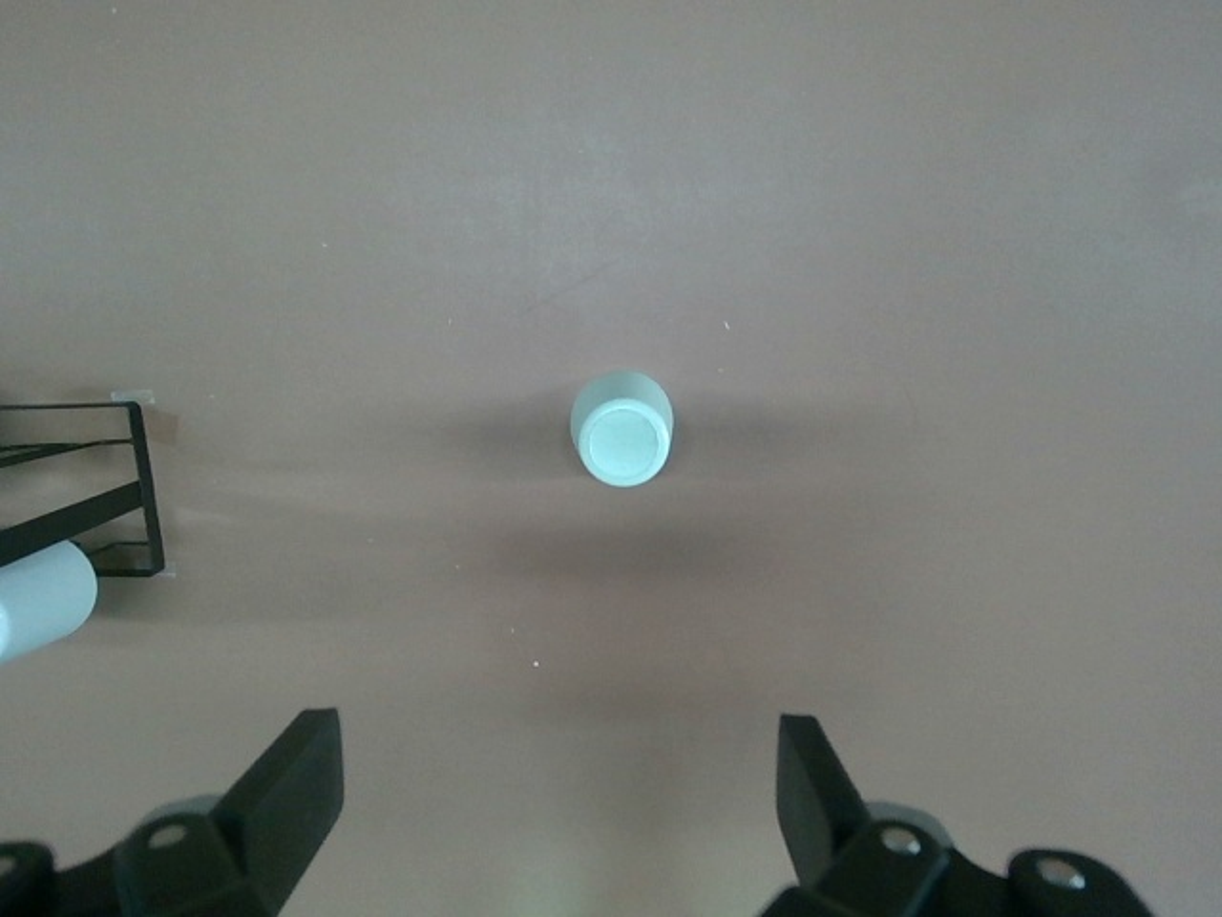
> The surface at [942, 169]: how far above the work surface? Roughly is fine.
Its height is 0 inches.
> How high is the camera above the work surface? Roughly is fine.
It's 21 inches up.
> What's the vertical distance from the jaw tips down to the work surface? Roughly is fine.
I'd estimate 15 inches.
